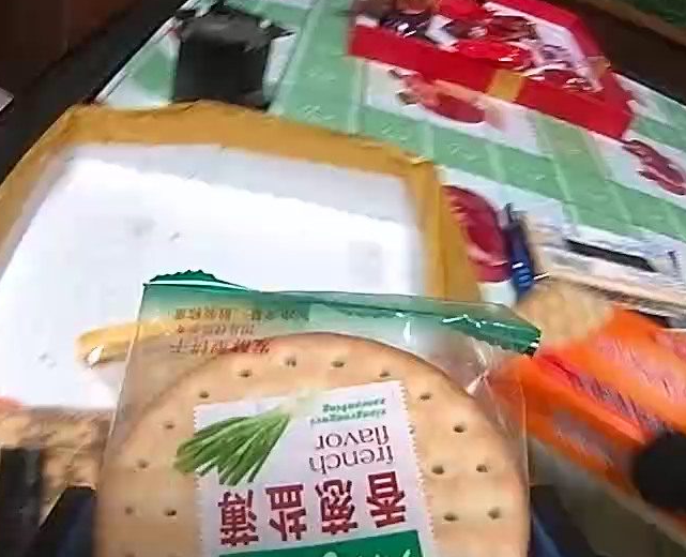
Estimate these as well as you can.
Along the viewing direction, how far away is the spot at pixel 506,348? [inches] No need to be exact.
5 inches
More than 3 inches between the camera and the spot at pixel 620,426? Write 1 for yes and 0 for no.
1
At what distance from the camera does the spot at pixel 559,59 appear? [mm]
595 millimeters
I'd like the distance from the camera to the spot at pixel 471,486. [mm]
105 millimeters
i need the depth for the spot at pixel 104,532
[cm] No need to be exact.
10 centimeters
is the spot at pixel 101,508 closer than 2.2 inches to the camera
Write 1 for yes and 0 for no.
0
